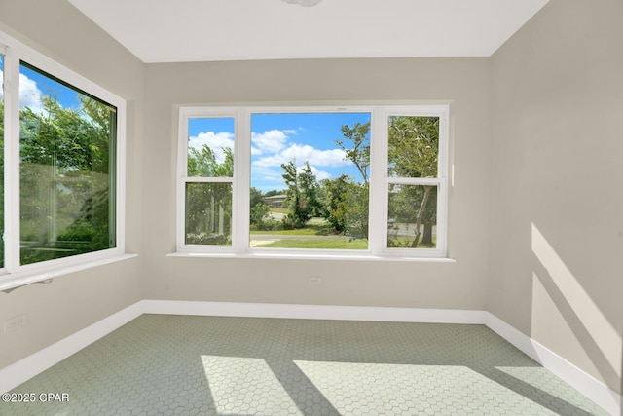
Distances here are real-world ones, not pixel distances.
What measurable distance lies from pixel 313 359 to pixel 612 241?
7.19 ft

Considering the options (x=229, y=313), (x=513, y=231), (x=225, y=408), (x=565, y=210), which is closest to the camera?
(x=225, y=408)

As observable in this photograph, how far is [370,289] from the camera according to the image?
290cm

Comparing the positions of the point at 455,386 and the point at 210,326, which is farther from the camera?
the point at 210,326

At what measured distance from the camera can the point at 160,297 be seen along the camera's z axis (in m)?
3.03

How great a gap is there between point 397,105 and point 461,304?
7.57ft

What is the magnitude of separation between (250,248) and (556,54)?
3.31 meters

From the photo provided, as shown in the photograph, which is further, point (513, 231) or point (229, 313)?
point (229, 313)

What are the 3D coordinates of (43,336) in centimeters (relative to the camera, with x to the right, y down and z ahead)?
(-201, 96, 198)

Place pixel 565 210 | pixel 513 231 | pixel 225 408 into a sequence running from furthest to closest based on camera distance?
pixel 513 231 > pixel 565 210 > pixel 225 408

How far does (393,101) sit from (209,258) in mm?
2706

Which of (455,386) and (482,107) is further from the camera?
(482,107)

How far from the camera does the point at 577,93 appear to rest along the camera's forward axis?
1.87 m

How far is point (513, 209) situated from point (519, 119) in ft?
2.73

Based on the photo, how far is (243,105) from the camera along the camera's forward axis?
3053 mm

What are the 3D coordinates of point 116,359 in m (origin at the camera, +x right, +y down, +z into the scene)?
(-1.57, 1.22, 2.12)

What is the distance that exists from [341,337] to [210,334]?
4.13 ft

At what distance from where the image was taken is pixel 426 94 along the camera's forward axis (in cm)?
287

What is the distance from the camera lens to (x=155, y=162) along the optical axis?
3.04 m

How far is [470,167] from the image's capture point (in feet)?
9.35

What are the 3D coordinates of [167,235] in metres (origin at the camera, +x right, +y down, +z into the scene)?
(-1.67, 0.32, 3.07)

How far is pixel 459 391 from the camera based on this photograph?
5.98 feet

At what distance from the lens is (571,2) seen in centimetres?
192
